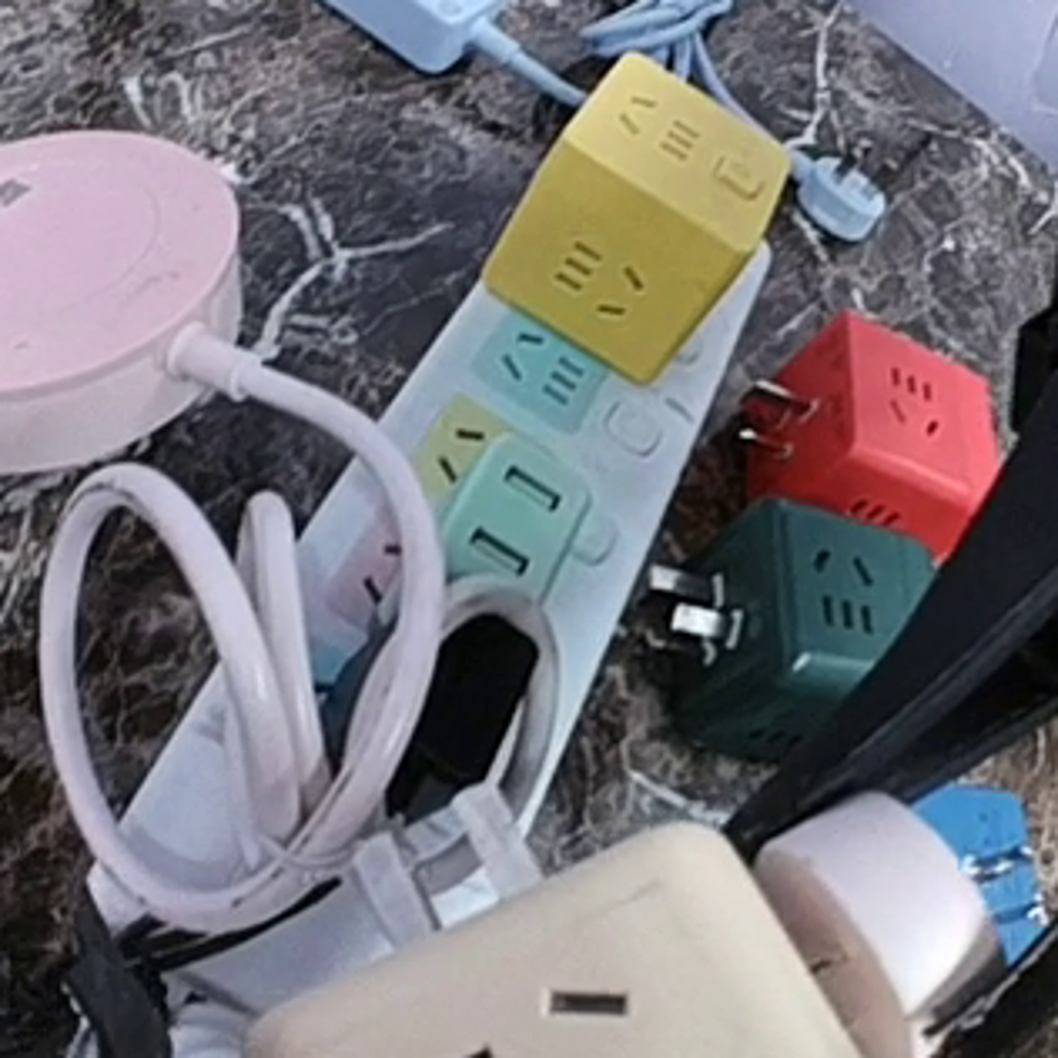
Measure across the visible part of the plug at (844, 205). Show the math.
Real size ≈ 4.6 cm
Edge pixels: (796, 157), (872, 233)
Apparent size = √((872 − 796)² + (233 − 157)²) = 107 px
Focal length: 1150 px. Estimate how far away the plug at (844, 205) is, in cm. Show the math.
Depth = focal length × real size ÷ apparent size = 1150 × 4.6 ÷ 107 = 49.4 cm
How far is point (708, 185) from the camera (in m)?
0.281
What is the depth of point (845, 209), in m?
0.467
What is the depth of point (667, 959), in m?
0.104
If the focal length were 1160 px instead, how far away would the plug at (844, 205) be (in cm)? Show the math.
Depth = focal length × real size ÷ apparent size = 1160 × 4.6 ÷ 107 = 49.9 cm
